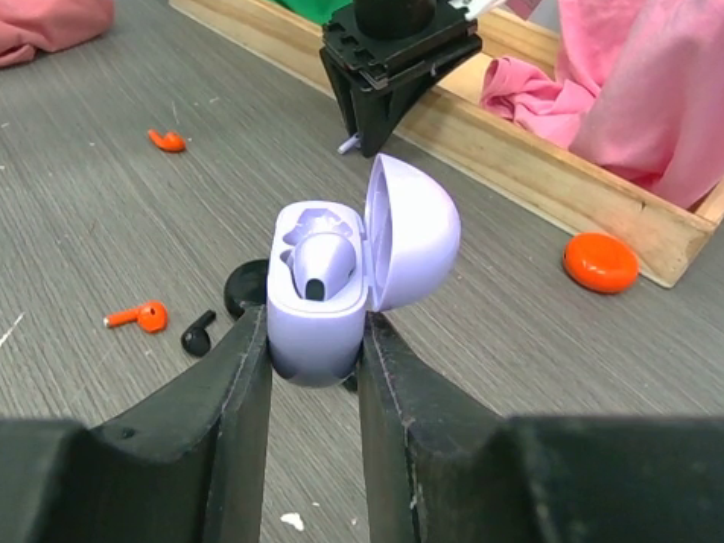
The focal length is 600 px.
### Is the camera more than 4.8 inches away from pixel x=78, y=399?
yes

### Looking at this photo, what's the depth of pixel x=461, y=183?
19.0 inches

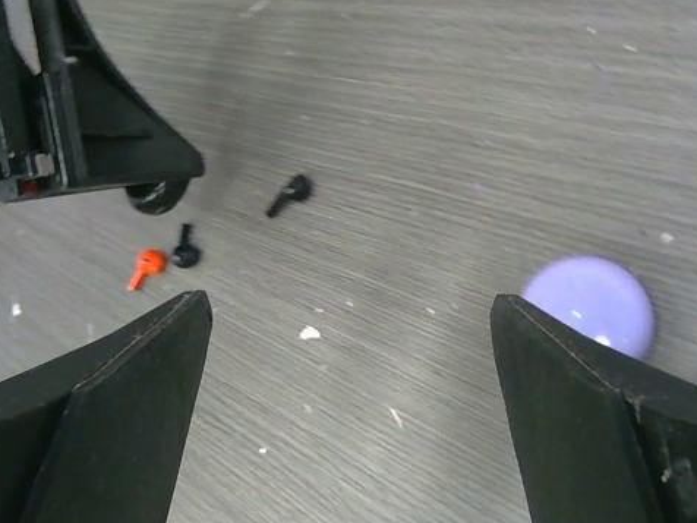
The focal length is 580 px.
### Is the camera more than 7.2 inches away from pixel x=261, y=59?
yes

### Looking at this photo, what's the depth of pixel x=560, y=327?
4.5 inches

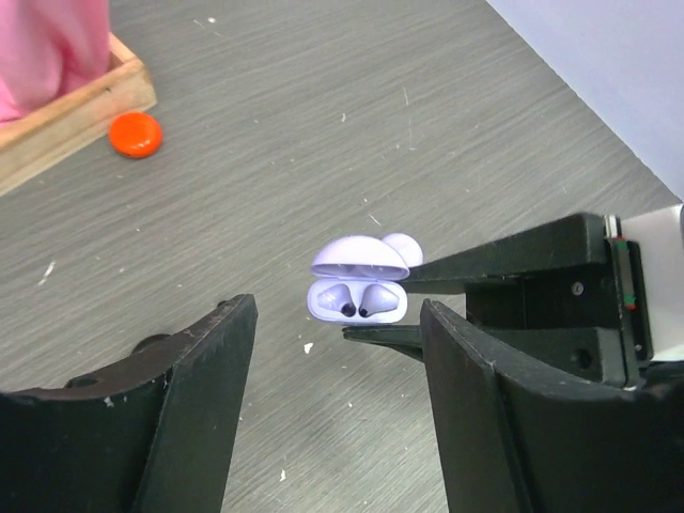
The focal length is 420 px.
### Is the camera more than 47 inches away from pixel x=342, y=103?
no

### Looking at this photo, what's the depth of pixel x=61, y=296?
14.2 inches

